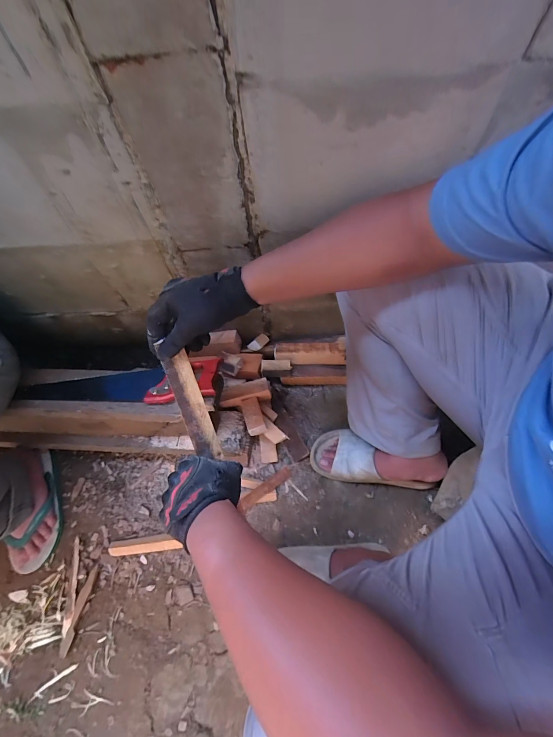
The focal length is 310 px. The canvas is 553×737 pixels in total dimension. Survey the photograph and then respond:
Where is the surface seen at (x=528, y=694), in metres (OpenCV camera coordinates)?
(0.178, 0.230, 0.219)

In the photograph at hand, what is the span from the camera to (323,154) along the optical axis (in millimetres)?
408

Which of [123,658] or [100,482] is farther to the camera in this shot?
[100,482]

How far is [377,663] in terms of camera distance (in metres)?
0.19

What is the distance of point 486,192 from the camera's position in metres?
0.28

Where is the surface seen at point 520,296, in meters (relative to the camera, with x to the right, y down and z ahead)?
(0.316, -0.094, 0.403)

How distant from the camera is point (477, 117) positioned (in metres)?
0.37

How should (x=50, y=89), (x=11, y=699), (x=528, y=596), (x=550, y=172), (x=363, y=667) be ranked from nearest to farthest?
(x=363, y=667) < (x=550, y=172) < (x=528, y=596) < (x=50, y=89) < (x=11, y=699)

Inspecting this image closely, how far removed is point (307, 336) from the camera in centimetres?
82.5

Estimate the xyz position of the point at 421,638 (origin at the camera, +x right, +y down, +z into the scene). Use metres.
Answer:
(0.116, 0.215, 0.248)

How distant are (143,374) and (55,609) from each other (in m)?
0.54

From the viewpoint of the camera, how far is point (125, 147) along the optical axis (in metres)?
0.41

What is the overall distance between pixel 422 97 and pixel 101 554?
38.45 inches

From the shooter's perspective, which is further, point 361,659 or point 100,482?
point 100,482

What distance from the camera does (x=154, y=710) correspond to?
1.966 ft

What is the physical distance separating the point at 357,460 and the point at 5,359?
733 mm

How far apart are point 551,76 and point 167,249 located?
0.55m

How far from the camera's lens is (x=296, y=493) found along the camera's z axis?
73.6cm

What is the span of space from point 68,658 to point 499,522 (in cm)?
83.9

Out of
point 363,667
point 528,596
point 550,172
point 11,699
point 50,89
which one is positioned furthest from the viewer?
point 11,699

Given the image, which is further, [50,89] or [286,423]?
[286,423]

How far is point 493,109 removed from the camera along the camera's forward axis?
0.36m

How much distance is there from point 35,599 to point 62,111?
0.89 meters
